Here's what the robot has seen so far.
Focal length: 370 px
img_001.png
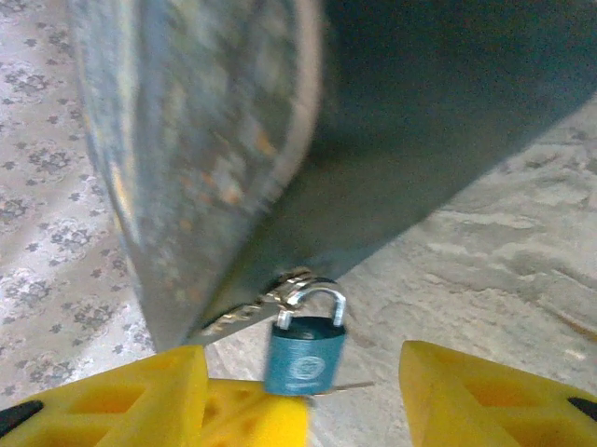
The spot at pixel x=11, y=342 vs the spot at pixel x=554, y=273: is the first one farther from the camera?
Yes
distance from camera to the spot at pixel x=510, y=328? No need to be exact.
Approximately 10 centimetres
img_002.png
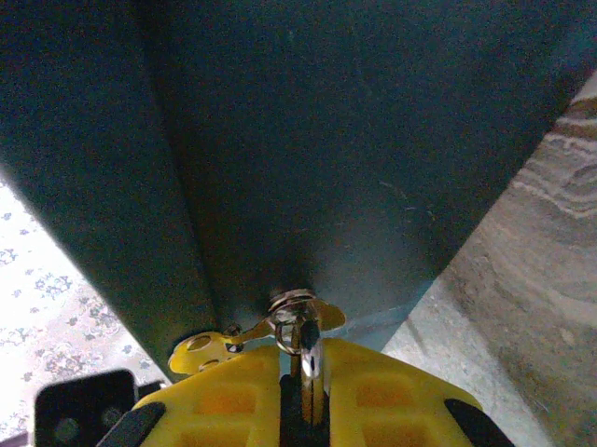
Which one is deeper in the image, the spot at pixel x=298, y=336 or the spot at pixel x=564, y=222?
The spot at pixel x=298, y=336
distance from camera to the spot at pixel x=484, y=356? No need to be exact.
Approximately 9 centimetres
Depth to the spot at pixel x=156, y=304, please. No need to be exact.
Approximately 7 centimetres
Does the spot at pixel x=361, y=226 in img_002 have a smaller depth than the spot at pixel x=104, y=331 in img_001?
Yes
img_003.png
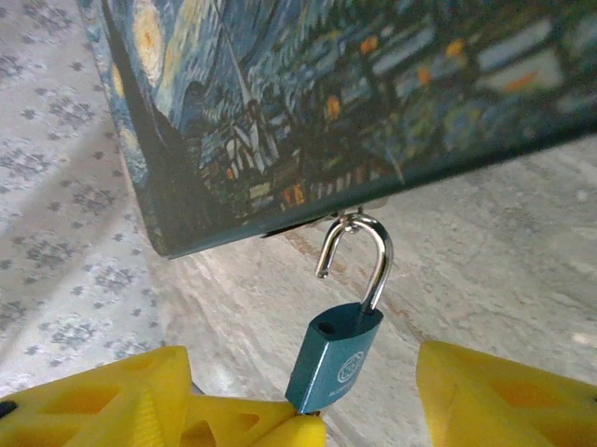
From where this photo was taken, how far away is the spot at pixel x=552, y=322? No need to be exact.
Approximately 11 centimetres
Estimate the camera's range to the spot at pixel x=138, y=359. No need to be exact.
Approximately 8 centimetres
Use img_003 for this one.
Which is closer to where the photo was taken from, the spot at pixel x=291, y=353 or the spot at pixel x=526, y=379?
The spot at pixel x=526, y=379
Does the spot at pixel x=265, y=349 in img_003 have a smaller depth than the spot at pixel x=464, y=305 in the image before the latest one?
No
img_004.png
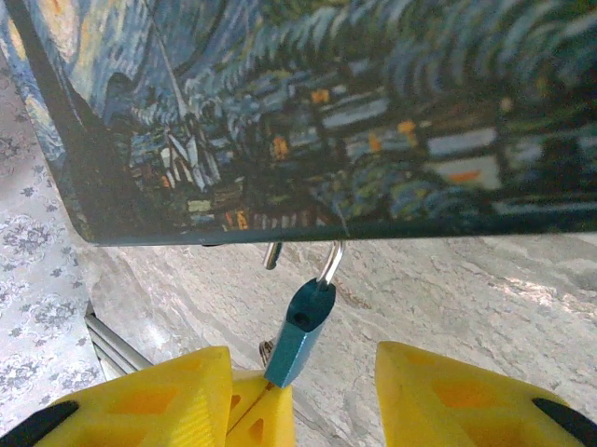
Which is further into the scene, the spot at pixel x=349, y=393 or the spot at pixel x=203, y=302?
The spot at pixel x=203, y=302
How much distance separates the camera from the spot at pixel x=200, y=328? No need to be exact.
Approximately 27 centimetres
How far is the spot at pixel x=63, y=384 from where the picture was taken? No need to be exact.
Approximately 50 centimetres
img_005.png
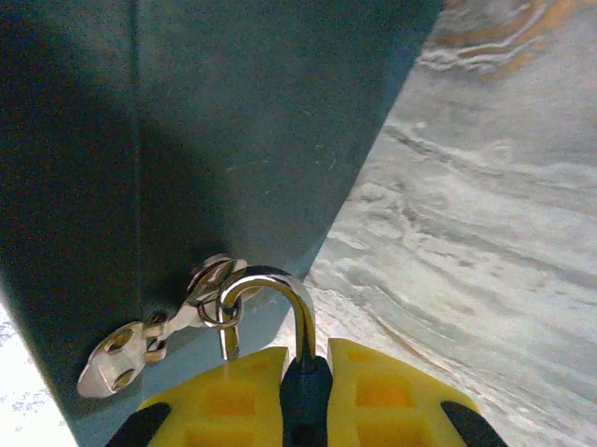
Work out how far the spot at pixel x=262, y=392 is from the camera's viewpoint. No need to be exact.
Approximately 7 centimetres
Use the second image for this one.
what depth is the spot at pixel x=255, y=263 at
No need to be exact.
Approximately 8 centimetres
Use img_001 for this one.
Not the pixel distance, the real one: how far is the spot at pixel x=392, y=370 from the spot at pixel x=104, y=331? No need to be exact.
Approximately 49 centimetres
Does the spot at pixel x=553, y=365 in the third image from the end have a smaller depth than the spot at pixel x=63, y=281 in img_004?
Yes
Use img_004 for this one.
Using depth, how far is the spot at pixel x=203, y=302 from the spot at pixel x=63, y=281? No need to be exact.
Approximately 34 centimetres
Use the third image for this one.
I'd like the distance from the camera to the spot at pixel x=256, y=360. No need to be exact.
Approximately 28 centimetres
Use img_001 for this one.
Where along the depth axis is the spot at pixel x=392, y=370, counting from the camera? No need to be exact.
Approximately 15 centimetres
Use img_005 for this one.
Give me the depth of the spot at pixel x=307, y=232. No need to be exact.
Approximately 11 centimetres
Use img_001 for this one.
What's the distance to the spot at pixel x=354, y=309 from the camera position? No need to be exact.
Approximately 16 centimetres
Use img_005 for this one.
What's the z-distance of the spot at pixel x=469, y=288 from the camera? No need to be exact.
Approximately 8 centimetres
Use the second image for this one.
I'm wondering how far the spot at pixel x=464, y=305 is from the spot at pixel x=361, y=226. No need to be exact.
Approximately 4 centimetres
